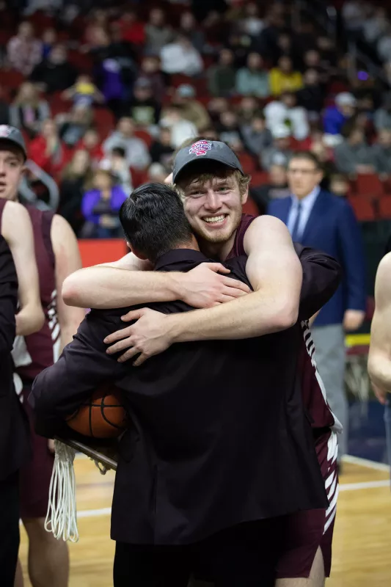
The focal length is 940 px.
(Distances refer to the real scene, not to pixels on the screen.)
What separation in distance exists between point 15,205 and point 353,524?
288 cm

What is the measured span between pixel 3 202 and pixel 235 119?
11417 millimetres

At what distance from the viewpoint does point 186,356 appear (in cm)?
222

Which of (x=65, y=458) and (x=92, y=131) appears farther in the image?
(x=92, y=131)

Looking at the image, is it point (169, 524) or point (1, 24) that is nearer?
point (169, 524)

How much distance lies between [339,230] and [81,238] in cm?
455

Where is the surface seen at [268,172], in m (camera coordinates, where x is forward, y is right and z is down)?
(13.43, 1.03, -1.72)

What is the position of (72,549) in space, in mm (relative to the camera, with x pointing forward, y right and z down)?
(4844, -632, 1315)

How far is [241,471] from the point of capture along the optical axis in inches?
88.0

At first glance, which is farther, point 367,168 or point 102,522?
point 367,168

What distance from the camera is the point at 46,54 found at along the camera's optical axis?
14.5 metres

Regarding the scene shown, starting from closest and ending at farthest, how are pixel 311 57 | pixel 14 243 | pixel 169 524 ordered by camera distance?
pixel 169 524 → pixel 14 243 → pixel 311 57

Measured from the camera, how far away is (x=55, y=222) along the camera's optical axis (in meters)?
3.65

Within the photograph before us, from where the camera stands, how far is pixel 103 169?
425 inches

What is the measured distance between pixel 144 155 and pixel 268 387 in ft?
35.6

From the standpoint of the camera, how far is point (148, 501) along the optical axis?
222cm

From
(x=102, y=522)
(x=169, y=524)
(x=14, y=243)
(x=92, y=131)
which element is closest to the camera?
(x=169, y=524)

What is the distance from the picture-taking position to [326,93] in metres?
17.6

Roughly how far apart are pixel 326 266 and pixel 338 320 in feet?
12.7

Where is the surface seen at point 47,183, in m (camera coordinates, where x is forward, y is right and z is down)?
(10.59, -1.66, -1.23)

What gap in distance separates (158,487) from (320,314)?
4143mm

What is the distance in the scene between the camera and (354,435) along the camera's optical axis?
25.1ft

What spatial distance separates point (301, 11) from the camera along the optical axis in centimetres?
1931
